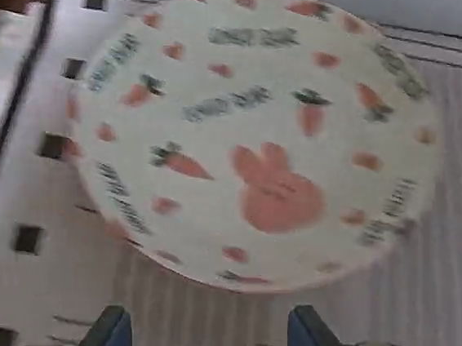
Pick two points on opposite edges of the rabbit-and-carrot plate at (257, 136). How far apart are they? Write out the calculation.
Physical span ≈ 18.9 cm
Edges: (72, 139), (441, 139)
Span in pixels = 441 - 72 = 369 px
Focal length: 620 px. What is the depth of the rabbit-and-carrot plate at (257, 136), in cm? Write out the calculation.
Depth = focal length * physical span / span in pixels = 620 * 18.9 / 369 = 31.8 cm
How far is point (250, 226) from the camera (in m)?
0.298
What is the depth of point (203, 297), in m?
0.278
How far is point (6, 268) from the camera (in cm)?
28.3
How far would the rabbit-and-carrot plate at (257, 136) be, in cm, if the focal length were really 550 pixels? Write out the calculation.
Depth = focal length * physical span / span in pixels = 550 * 18.9 / 369 = 28.2 cm
